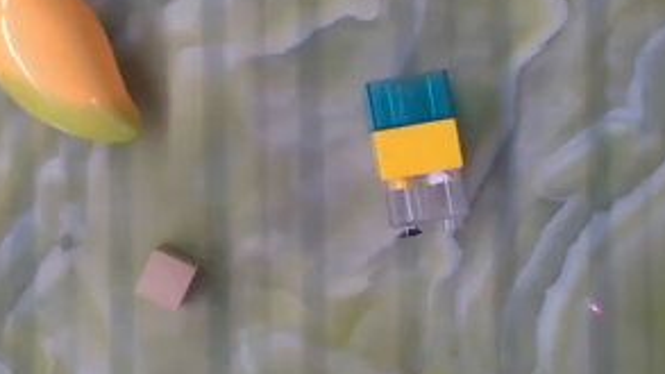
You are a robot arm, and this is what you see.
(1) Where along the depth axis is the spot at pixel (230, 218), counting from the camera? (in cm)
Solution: That's 42.4 centimeters.
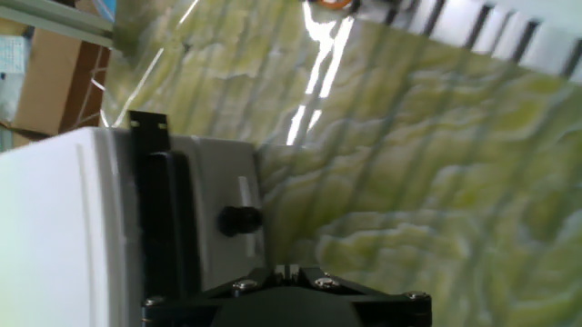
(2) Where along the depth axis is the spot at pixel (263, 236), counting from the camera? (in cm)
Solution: That's 45.5 centimeters.
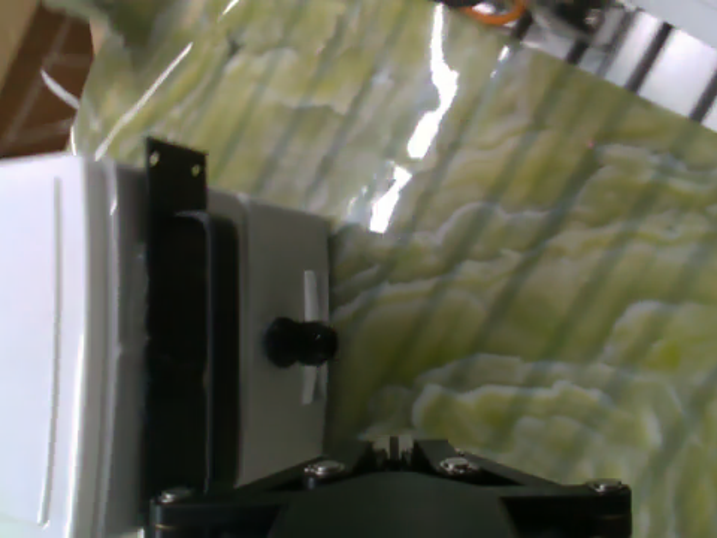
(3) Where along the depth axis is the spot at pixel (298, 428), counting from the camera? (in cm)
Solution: That's 42.0 centimeters.
